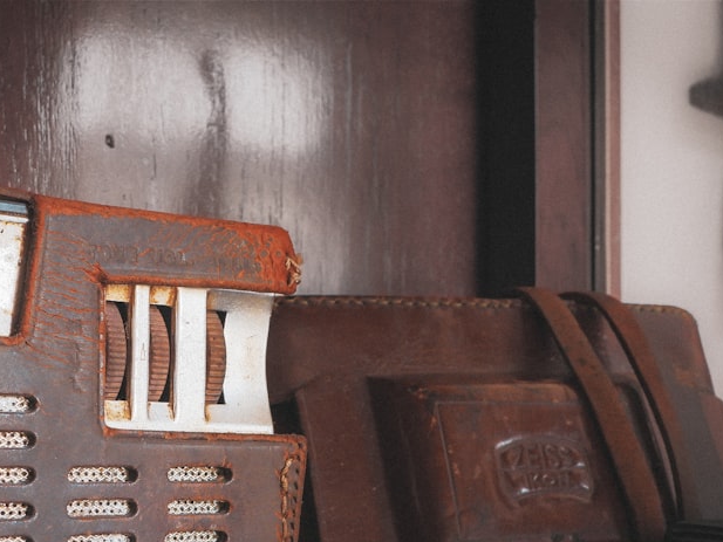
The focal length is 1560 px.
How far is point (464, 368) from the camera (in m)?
0.501
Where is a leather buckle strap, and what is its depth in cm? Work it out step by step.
Position in the image: (607, 417)
Edges: (548, 290), (661, 539)
Size in pixels = √((661 - 548)² + (539 - 290)²) = 273 px
Real size ≈ 8.5 cm
Distance from the camera = focal length · real size / size in pixels = 1560 · 8.5 / 273 = 48.6 cm
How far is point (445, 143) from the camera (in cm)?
60.4
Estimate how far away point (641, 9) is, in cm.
63.8
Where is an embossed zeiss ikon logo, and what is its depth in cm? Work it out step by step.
Position in the image: (544, 468)
Edges: (497, 462), (593, 475)
Size in pixels = √((593 - 497)² + (475 - 462)²) = 97 px
Real size ≈ 2.9 cm
Distance from the camera = focal length · real size / size in pixels = 1560 · 2.9 / 97 = 46.6 cm
